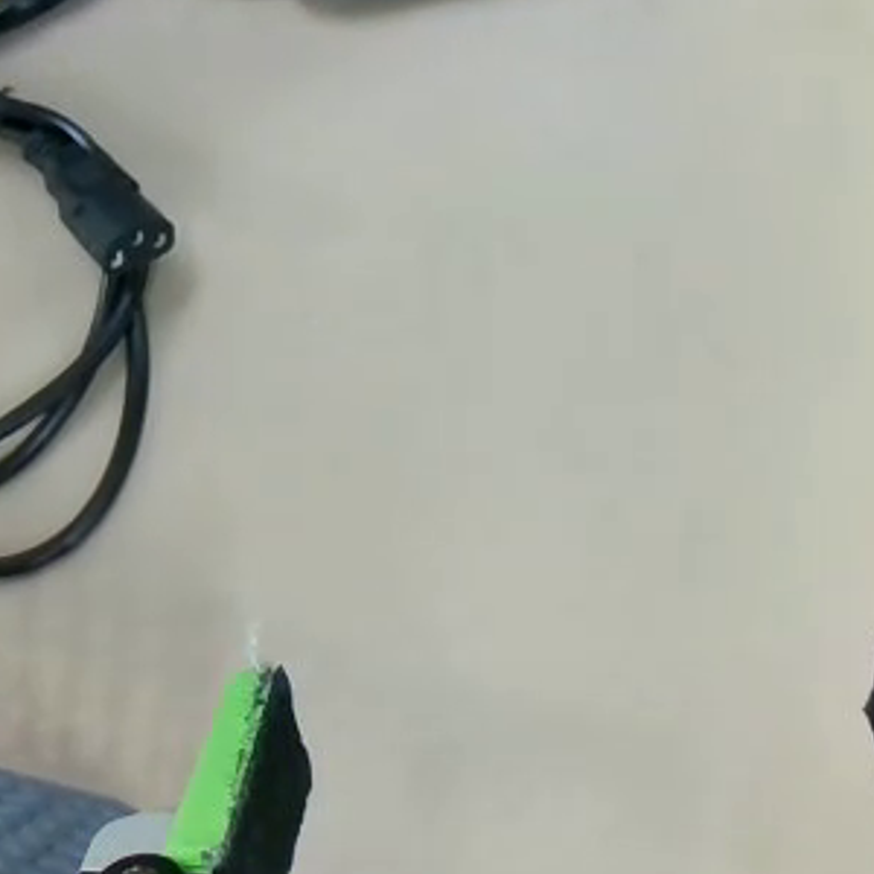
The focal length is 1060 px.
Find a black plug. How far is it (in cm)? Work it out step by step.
Location: (103, 205)
Edge pixels: (65, 227), (124, 175)
Size in the image = sqrt((124 - 65)^2 + (227 - 175)^2) = 79 px
Physical size ≈ 2.3 cm
Distance = focal length * physical size / size in the image = 1060 * 2.3 / 79 = 30.9 cm
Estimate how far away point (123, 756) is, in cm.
32.2
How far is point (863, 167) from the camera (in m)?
0.283
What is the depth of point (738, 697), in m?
0.286
